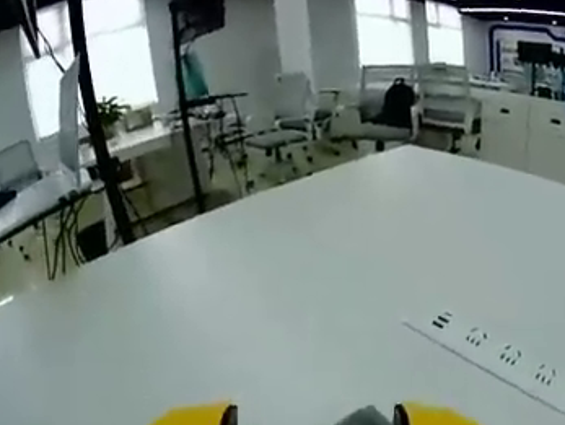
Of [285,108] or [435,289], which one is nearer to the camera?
[435,289]

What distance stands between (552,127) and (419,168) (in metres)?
1.844

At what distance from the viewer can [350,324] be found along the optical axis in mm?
338

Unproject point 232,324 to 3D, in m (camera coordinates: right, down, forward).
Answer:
(-0.057, 0.123, 0.365)

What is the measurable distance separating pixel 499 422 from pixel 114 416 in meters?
0.342

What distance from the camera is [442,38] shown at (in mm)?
5741

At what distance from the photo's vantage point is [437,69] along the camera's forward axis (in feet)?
7.805

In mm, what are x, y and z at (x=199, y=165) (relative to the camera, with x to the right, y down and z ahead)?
(-514, -300, 2095)

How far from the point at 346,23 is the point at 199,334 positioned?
4521mm

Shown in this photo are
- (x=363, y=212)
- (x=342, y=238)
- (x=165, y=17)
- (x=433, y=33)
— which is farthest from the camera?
(x=433, y=33)

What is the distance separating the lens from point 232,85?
449.3cm

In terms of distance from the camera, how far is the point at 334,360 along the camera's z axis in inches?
11.67

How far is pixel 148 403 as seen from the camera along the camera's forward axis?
271 millimetres

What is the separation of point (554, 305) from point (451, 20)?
299.30 inches

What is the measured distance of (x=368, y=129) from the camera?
8.159 ft

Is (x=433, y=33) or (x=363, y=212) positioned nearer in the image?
(x=363, y=212)

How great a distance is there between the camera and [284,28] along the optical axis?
13.156ft

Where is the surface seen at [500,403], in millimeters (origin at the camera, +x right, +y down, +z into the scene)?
(181, 154, 212)

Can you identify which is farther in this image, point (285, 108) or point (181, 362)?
point (285, 108)

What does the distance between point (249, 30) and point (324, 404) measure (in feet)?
16.432

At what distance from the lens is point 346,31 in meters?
3.986

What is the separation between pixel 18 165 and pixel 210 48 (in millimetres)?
2806

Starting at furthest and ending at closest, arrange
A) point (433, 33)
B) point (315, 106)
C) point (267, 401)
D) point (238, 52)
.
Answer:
point (433, 33)
point (238, 52)
point (315, 106)
point (267, 401)
